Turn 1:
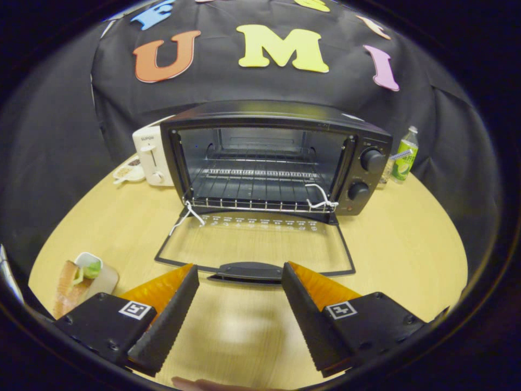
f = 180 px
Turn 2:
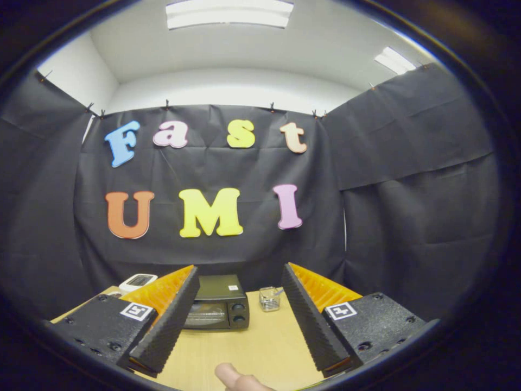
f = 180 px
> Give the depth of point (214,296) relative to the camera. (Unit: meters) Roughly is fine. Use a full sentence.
From where the picture was taken, point (214,296) is about 0.42 meters away.
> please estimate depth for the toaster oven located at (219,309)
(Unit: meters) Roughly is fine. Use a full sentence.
From the viewpoint of this photo, the toaster oven located at (219,309) is 0.40 meters away.
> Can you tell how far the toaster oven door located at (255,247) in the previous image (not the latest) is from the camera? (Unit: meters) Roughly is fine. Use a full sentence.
The camera's distance to the toaster oven door located at (255,247) in the previous image (not the latest) comes out to 0.25 meters.
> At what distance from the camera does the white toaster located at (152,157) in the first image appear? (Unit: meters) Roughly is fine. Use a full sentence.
The distance between the lens and the white toaster located at (152,157) in the first image is 0.30 meters.
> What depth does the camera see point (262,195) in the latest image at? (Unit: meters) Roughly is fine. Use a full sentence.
The range from the camera to point (262,195) in the latest image is 1.05 meters.
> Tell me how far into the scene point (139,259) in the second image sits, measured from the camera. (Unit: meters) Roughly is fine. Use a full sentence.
From where the picture was taken, point (139,259) in the second image is about 0.72 meters away.
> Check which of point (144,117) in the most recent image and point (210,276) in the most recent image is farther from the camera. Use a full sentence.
Out of point (144,117) in the most recent image and point (210,276) in the most recent image, the one further from the camera is point (144,117) in the most recent image.
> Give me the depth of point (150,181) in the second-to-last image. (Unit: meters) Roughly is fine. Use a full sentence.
The camera sees point (150,181) in the second-to-last image at a depth of 0.35 meters.
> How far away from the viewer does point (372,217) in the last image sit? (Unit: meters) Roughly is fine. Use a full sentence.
The range from the camera to point (372,217) in the last image is 0.91 meters.
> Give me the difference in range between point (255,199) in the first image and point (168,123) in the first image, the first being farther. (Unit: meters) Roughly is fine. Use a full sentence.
Compared with point (168,123) in the first image, point (255,199) in the first image is farther from the lens by 0.09 meters.
